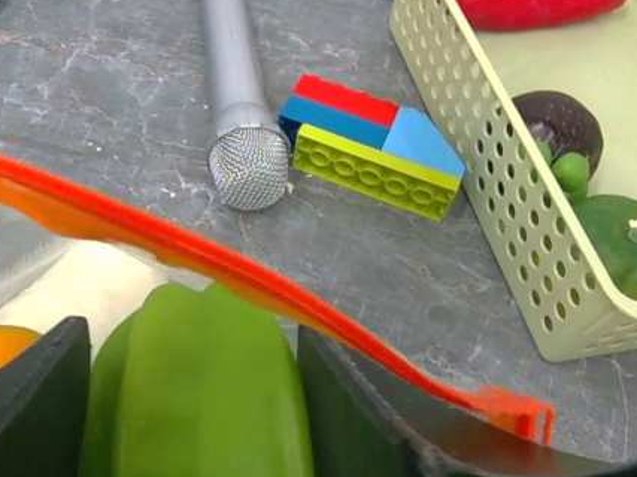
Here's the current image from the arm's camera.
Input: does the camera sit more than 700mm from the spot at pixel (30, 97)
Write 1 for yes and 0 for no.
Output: 0
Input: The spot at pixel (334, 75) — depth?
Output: approximately 459mm
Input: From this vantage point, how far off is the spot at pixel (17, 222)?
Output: approximately 362mm
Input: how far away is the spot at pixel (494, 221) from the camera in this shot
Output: approximately 383mm
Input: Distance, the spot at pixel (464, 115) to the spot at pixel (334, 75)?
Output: approximately 105mm
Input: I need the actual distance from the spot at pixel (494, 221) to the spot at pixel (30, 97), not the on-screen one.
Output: approximately 305mm
